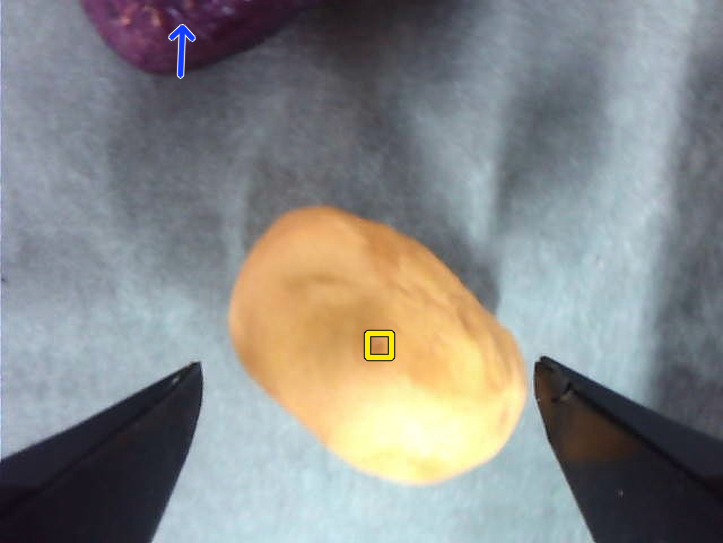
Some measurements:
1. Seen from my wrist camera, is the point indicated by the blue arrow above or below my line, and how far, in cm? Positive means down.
-8
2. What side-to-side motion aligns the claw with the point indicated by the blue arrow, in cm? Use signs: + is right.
-4
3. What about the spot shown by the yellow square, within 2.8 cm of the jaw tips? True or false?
True.
